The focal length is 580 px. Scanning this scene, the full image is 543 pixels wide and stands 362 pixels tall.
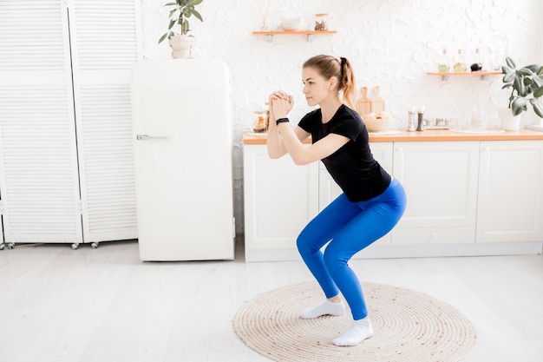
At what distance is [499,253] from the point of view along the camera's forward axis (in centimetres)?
387

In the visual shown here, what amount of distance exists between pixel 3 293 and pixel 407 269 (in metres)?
2.38

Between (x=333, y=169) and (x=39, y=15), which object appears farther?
(x=39, y=15)

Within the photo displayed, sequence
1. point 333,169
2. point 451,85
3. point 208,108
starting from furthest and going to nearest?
point 451,85, point 208,108, point 333,169

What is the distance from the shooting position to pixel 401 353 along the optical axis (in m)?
2.48

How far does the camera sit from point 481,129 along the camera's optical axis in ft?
13.0

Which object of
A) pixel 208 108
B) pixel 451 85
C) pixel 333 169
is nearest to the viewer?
pixel 333 169

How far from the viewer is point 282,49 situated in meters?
4.13

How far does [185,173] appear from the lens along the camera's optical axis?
3.62 meters

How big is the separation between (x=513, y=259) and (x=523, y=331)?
3.88 feet

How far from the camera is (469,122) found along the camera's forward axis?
4.22 metres

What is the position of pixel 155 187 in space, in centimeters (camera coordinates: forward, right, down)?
(363, -73, 4)

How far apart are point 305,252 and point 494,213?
5.71ft

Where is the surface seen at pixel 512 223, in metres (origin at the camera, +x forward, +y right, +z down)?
(3.81, 1.59, 0.28)

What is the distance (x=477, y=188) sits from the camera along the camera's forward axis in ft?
12.3

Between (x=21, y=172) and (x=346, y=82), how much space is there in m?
2.58

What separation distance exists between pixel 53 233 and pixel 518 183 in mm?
3188

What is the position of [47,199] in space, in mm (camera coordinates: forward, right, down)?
(4016, -1564, 127)

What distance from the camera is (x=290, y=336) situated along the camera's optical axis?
8.76ft

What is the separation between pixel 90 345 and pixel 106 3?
229 cm

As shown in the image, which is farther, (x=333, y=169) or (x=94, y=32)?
(x=94, y=32)

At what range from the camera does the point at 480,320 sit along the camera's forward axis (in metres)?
2.81
